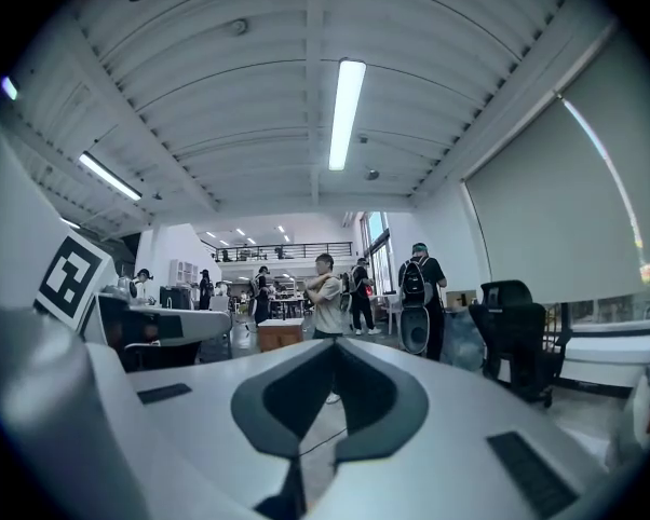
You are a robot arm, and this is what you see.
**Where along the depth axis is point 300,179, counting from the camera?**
about 234.4 centimeters

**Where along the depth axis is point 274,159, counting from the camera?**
about 188.9 centimeters

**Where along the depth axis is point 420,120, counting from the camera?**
about 131.5 centimeters

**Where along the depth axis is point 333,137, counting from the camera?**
about 132.8 centimeters

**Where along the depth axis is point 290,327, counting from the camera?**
about 211.1 centimeters

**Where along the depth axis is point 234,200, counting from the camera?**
about 263.1 centimeters

